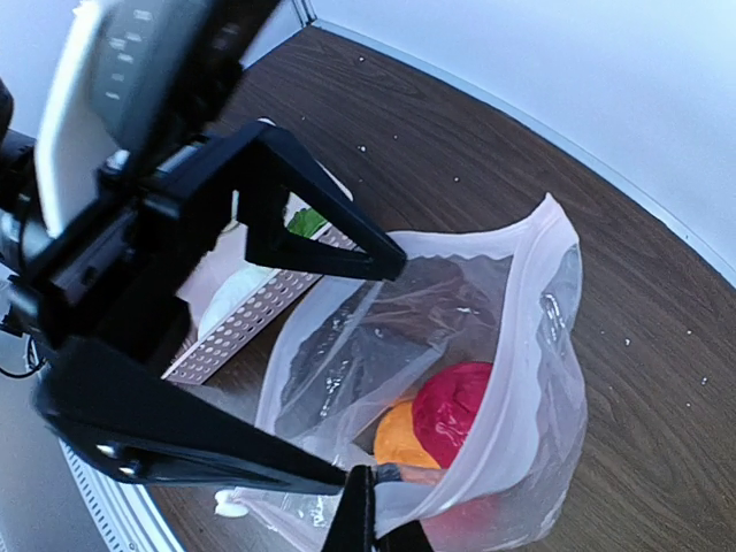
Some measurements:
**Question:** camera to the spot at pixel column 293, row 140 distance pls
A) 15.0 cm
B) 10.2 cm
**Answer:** A

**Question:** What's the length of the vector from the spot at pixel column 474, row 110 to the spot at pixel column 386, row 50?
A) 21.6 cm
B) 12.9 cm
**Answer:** A

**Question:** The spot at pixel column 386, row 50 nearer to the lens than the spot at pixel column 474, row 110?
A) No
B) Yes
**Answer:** A

